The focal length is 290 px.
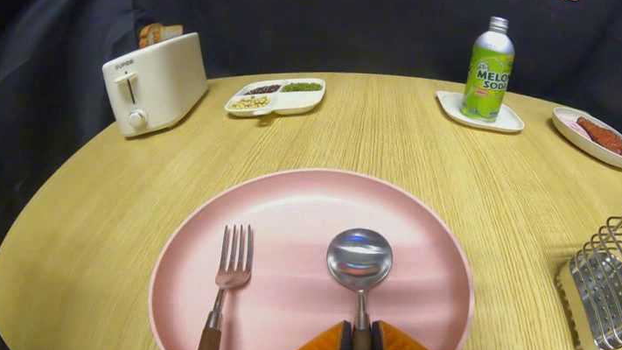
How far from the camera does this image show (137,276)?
0.19 metres

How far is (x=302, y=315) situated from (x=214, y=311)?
53mm

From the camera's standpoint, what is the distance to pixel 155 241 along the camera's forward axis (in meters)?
0.22

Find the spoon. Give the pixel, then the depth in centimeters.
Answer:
[359, 262], 16.6 centimeters

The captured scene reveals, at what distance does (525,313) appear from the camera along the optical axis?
0.13 metres

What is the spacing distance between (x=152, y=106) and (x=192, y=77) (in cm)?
12.0

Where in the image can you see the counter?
(84, 234)

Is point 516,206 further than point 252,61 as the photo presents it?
No

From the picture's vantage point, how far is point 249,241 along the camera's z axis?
20.5 cm

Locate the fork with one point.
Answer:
[232,278]

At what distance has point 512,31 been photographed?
490 millimetres

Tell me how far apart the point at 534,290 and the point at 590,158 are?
0.33 meters

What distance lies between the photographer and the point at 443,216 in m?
0.22

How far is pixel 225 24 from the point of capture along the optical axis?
69.1 cm

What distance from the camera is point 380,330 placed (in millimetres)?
114

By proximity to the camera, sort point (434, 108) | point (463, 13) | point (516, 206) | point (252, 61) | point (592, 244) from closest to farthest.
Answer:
point (592, 244)
point (516, 206)
point (434, 108)
point (463, 13)
point (252, 61)

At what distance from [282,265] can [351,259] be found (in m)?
0.05

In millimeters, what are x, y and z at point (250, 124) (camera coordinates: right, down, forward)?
(-89, -85, 408)

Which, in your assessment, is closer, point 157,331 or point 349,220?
point 157,331

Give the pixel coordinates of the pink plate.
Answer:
[285,199]

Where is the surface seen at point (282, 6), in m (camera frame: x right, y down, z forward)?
(-0.099, -0.506, 0.624)
